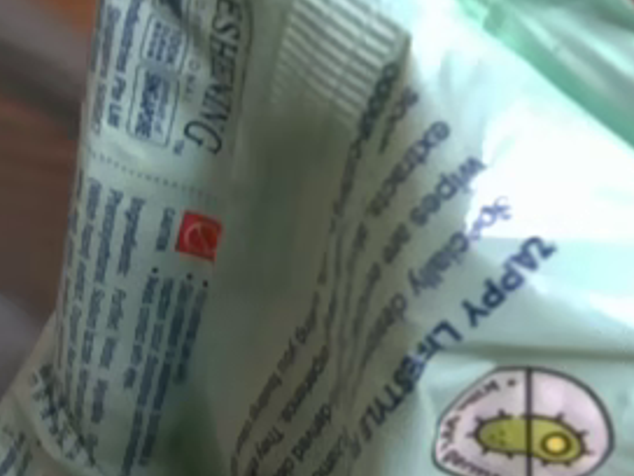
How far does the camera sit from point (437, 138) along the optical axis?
0.206 ft

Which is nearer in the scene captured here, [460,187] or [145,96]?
[460,187]

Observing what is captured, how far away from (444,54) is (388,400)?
0.097ft

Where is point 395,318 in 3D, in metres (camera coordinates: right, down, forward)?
(0.006, 0.007, 0.063)

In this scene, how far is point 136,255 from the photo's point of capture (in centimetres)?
8.7

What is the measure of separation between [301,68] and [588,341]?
0.04m

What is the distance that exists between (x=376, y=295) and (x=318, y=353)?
0.01 m

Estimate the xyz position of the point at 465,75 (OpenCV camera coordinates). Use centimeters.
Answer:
(1.2, -1.3, 6.4)

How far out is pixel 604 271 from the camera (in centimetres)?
6.2

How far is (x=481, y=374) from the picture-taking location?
0.06 m

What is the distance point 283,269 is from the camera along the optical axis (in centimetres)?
7.8

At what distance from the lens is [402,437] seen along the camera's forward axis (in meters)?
0.06

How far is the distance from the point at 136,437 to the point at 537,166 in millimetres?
60

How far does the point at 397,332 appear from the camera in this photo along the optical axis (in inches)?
2.48

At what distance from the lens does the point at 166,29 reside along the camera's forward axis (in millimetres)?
81

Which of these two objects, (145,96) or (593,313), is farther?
(145,96)

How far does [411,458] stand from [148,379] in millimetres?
40

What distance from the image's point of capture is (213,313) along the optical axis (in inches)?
3.44

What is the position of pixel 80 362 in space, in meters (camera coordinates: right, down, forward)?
(-0.029, 0.015, 0.092)
